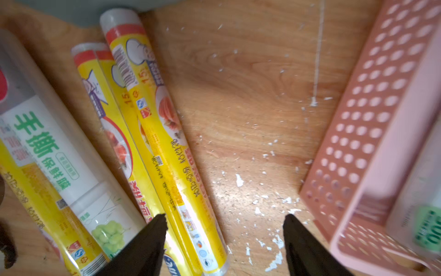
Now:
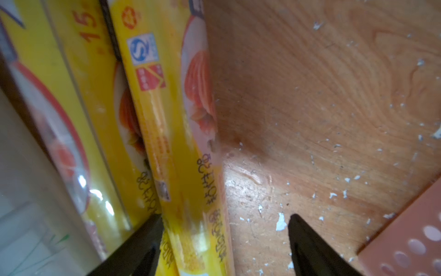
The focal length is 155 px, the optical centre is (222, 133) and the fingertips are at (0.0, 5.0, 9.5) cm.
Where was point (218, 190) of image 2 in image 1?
[186, 157]
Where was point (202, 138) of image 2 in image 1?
[171, 132]
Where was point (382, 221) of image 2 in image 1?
[306, 166]
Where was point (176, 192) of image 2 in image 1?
[164, 159]
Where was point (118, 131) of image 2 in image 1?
[141, 137]
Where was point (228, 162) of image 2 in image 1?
[197, 148]
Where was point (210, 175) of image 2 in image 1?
[179, 149]
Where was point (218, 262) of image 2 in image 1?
[194, 197]
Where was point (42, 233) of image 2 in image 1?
[110, 195]
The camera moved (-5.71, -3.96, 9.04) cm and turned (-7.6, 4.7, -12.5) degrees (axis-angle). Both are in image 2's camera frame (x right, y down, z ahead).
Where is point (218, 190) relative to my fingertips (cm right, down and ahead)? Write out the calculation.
Same point in image 1: (186, 157)
Lens distortion: small
Corrected for the turn = (186, 157) rotated by (7.6, -4.7, 12.5) degrees = (171, 127)
Shift in y = 127 - 190 = -63 px
Pixels from centre = 127 - 133 = -6 px
Depth = (focal length * move down - pixels from centre * move ahead) / shift = (155 * (-3.96) - (-6) * 9.04) / (-63) = (-613.8 - (-54.24)) / (-63) = -559.56 / (-63) = 8.9 cm
Right of the camera ~ -0.2 cm
Down from the camera ~ 3.1 cm
From the fingertips = (right, down, depth) - fingertips = (-0.2, 3.1, 8.9) - (0.0, 5.0, 9.5) = (-0.2, -1.9, -0.6) cm
Between the fingers? no
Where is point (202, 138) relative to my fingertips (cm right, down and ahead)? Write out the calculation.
Same point in image 1: (171, 132)
Lens distortion: small
Corrected for the turn = (171, 132) rotated by (7.6, -4.7, 12.5) degrees = (159, 98)
Shift in x = 159 - 202 = -43 px
Pixels from centre = 159 - 222 = -63 px
Depth = (focal length * move right - pixels from centre * move ahead) / shift = (155 * (-5.71) - (-63) * 9.04) / (-43) = (-885.05 - (-569.52)) / (-43) = -315.53 / (-43) = 7.3 cm
Right of the camera = (x - centre x) * depth / focal length = (202 - 222) * 7.3 / 155 = -0.9 cm
Down from the camera = (y - centre y) * depth / focal length = (138 - 133) * 7.3 / 155 = 0.2 cm
From the fingertips = (right, down, depth) - fingertips = (-0.9, 0.2, 7.3) - (0.0, 5.0, 9.5) = (-0.9, -4.8, -2.2) cm
Between the fingers? no
